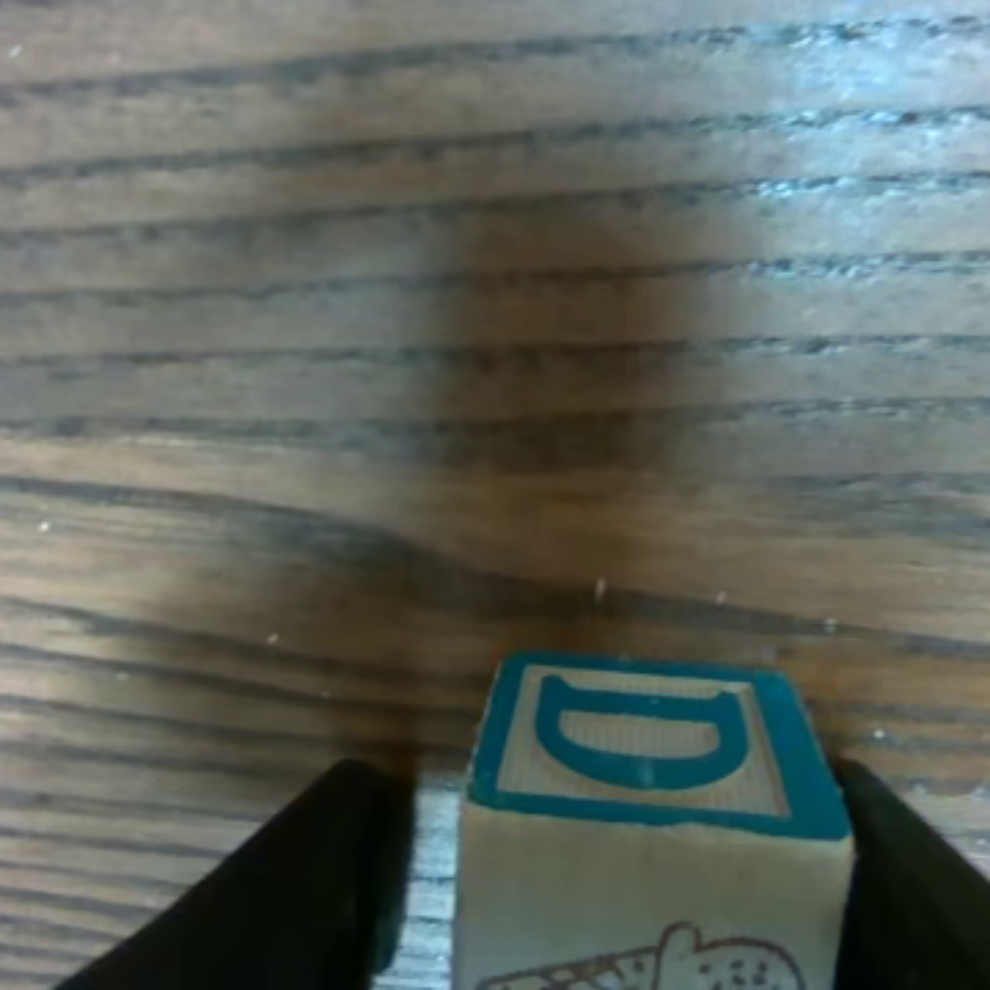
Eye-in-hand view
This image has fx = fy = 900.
I want to know the distance between the gripper fingertips and the cube.
About 3 cm straight-line.
